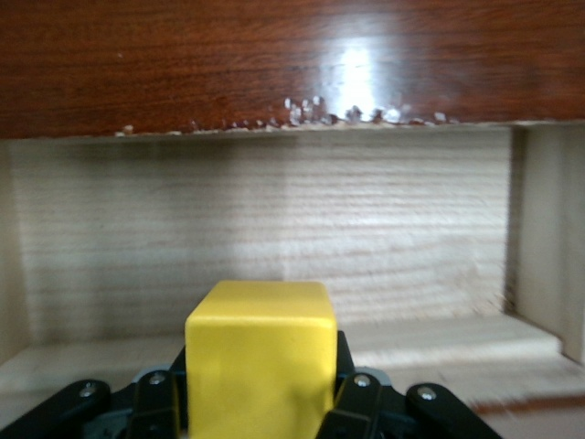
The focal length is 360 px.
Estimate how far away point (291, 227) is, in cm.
21.0
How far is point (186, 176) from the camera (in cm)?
20.2
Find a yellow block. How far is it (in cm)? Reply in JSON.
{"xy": [260, 338], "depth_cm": 11.6}
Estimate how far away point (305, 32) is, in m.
0.12
